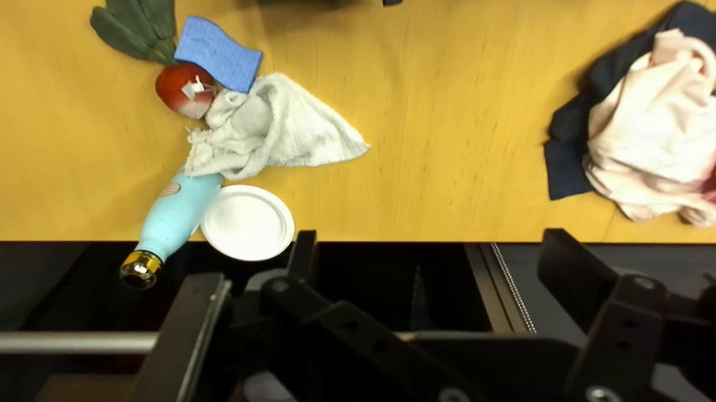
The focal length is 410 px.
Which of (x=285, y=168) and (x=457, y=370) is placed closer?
(x=457, y=370)

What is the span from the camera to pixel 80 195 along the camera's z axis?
2.500ft

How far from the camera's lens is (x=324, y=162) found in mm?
685

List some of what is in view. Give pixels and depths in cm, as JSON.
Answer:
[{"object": "cream shirt", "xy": [660, 123], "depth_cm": 57.1}, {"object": "table", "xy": [459, 139], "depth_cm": 68.4}]

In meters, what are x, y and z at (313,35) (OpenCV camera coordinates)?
(-0.066, -0.243, 0.596)

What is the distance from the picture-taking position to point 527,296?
0.773 m

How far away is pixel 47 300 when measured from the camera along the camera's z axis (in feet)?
3.725

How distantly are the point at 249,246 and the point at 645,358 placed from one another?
0.783m

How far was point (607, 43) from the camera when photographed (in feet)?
1.962

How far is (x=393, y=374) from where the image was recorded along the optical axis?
7.4cm

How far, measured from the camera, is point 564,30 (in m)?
0.588

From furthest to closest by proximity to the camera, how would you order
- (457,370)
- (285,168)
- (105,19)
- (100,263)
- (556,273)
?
(100,263) > (285,168) > (105,19) > (556,273) > (457,370)

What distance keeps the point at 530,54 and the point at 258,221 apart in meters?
0.541

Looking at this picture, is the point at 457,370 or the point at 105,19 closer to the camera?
the point at 457,370

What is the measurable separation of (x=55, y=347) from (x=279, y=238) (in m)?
0.377

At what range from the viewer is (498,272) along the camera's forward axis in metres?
0.812

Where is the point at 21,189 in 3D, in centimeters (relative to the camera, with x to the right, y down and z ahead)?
(-62.1, -2.4, 75.6)
